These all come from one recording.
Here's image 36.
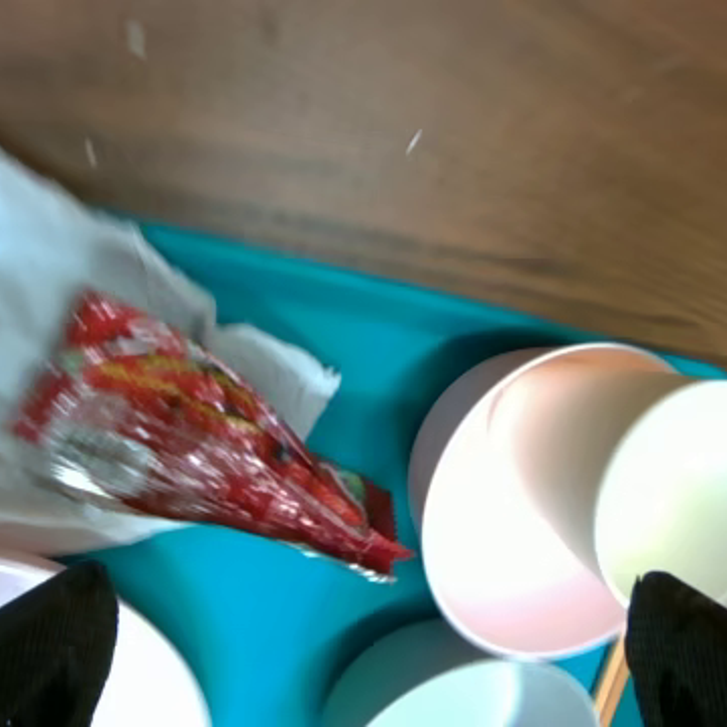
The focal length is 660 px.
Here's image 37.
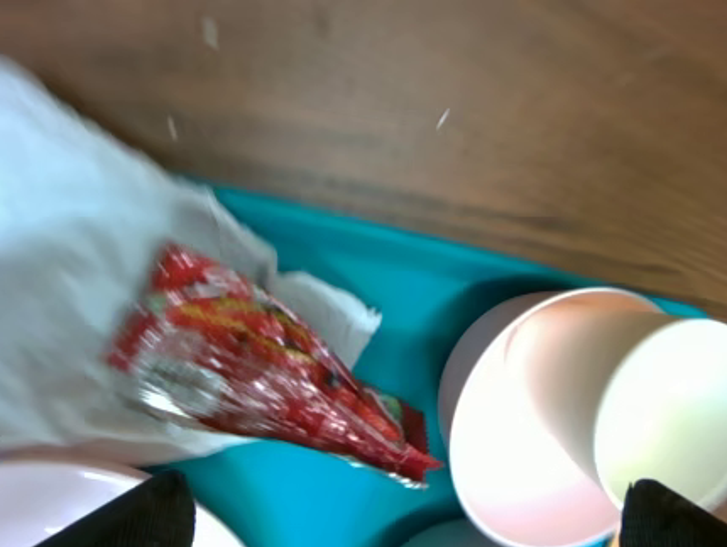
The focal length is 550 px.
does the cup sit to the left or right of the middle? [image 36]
Right
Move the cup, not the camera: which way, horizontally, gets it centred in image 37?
Left
